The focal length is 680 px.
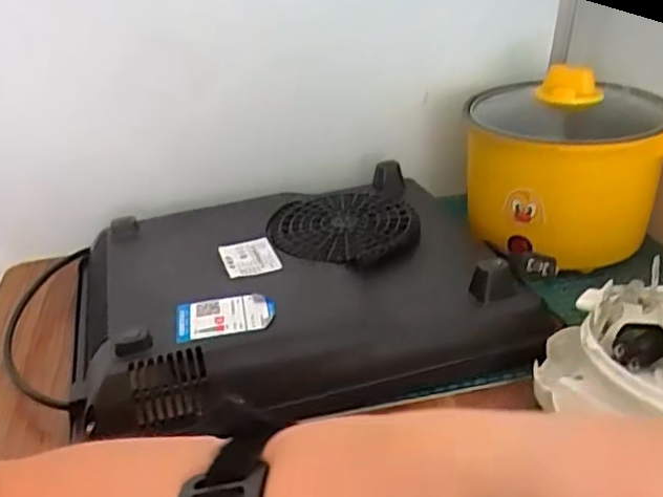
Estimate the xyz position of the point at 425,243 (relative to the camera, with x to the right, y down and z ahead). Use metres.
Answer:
(0.074, -0.004, 0.537)

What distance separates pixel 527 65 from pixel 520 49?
40mm

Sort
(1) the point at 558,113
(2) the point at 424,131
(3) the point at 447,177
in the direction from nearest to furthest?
(1) the point at 558,113 < (2) the point at 424,131 < (3) the point at 447,177

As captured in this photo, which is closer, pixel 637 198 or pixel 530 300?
pixel 530 300

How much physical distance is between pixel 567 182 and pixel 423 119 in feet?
0.572

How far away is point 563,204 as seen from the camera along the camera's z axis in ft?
1.830

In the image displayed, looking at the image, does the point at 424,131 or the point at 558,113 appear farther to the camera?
the point at 424,131

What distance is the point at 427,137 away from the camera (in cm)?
71.9

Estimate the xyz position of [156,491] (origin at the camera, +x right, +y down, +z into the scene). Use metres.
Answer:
(-0.064, 0.089, 0.251)

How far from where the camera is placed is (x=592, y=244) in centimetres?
58.4

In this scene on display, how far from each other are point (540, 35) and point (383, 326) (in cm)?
39.3

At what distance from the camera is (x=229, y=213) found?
1.961 ft

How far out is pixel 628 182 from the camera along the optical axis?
0.549 metres

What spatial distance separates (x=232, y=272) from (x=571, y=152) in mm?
277

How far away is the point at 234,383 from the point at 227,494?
0.233 m

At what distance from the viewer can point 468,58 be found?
0.614 meters

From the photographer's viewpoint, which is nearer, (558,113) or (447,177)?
(558,113)

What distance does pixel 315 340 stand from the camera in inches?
17.68

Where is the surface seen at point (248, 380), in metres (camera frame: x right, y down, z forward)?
(-0.056, 0.089, 0.460)

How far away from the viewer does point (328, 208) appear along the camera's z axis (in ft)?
1.964

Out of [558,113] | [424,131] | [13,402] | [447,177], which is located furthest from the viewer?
[447,177]

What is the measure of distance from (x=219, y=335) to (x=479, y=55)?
1.160 feet

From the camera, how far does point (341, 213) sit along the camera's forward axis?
0.591m
